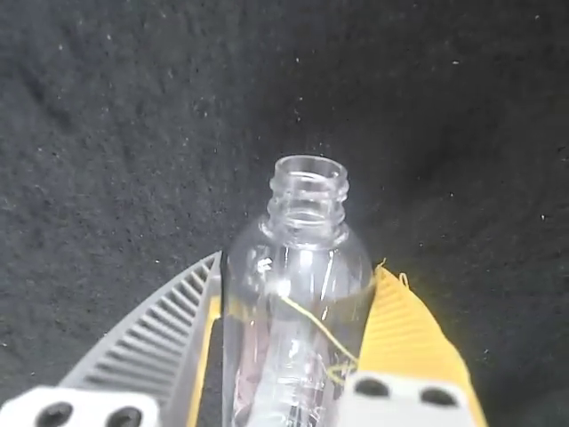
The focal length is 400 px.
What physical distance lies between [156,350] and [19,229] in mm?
103

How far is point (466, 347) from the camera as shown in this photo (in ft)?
0.626

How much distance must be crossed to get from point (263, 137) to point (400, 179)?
54 millimetres

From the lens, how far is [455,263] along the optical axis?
0.170m

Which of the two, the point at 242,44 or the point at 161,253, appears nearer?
the point at 242,44

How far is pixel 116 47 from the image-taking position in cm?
13.0

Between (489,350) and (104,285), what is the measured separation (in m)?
0.178

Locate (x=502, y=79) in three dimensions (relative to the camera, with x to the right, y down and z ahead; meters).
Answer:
(0.077, -0.043, 0.136)

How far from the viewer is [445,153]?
147 mm

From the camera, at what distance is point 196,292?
0.111 m

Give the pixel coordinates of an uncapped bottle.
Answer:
[307,205]

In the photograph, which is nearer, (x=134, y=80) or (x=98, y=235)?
(x=134, y=80)

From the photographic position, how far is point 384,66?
0.438ft

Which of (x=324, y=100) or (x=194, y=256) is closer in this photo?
(x=324, y=100)

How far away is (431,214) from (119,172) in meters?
0.120

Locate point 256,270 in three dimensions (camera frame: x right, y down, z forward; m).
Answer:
(-0.005, 0.017, 0.110)

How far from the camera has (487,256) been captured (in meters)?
0.168

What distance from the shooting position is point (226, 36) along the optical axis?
129mm
